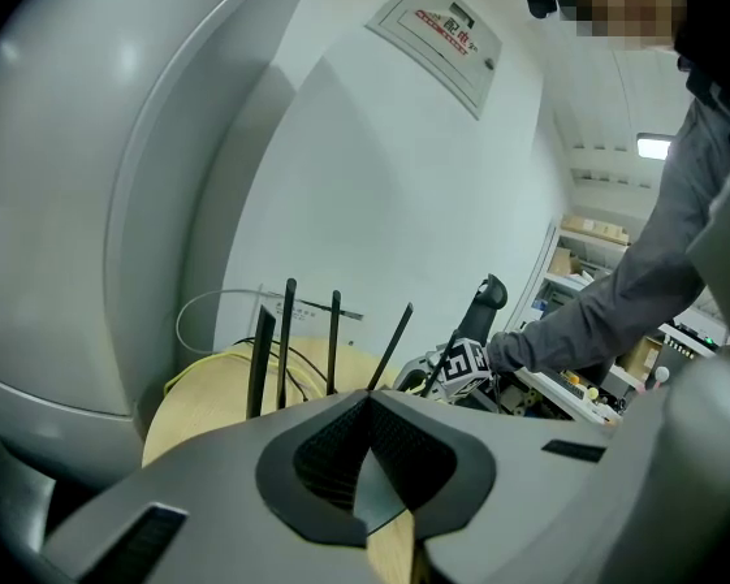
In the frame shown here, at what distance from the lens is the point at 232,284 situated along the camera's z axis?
438mm

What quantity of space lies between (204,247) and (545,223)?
92.95 inches

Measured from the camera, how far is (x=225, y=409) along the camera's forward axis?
0.760 feet

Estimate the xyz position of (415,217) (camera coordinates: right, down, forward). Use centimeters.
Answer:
(15.5, -22.8, 56.8)

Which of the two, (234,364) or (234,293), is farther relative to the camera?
(234,293)

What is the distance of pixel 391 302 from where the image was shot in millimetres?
643

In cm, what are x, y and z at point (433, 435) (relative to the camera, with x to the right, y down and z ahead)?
(2.4, 5.1, 5.8)

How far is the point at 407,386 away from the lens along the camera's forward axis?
1.279ft

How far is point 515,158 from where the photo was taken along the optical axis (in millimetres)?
643

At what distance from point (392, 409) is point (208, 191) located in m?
0.708

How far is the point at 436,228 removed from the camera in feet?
2.004

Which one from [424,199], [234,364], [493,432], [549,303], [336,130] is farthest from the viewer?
[549,303]

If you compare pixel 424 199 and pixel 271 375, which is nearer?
pixel 271 375

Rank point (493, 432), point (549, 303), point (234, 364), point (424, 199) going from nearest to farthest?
point (493, 432), point (234, 364), point (424, 199), point (549, 303)

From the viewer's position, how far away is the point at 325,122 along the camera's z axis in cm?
38.3

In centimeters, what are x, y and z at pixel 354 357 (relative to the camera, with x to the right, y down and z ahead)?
(-3.0, 18.2, 53.2)

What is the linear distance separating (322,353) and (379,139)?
58.4cm

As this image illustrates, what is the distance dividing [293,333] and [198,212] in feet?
1.559

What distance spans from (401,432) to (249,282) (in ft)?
1.627

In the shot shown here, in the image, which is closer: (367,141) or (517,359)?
(517,359)

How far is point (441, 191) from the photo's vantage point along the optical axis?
570mm

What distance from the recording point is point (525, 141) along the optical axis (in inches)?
24.90

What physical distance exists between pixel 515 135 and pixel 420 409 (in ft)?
3.698
